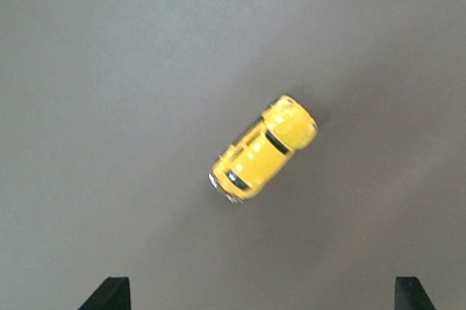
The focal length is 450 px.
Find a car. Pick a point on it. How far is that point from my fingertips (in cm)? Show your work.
Where the fingertips would meet: pixel (263, 287), depth ≈ 16.4 cm
Car: pixel (263, 149), depth ≈ 39.9 cm
Ahead = object depth - fingertip depth = 39.9 - 16.4 = 23.5 cm
Right of the fingertips ≈ -1.5 cm
Down from the fingertips ≈ -3.4 cm
Distance = √(ahead² + right² + down²) = √(23.5² + (-1.5)² + (-3.4)²) = 23.8 cm
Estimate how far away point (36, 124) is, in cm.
40.8
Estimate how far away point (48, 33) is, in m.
0.40
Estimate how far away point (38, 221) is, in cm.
42.4
